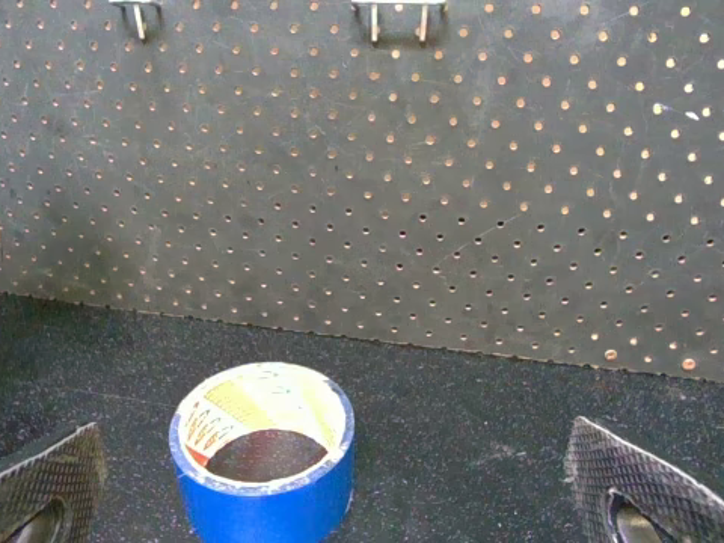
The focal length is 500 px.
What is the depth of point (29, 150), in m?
0.380
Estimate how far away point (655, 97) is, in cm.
28.1
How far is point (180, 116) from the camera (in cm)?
34.5
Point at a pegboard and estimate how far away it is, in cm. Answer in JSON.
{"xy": [522, 189], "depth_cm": 31.8}
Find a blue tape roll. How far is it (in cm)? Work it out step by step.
Position in the image: (287, 510)
Endpoints: (172, 452), (353, 452)
Apparent span = 353 - 172 = 181 px
Real span ~ 8.7 cm
Depth = focal length * real span / apparent span = 500 * 8.7 / 181 = 24.0 cm
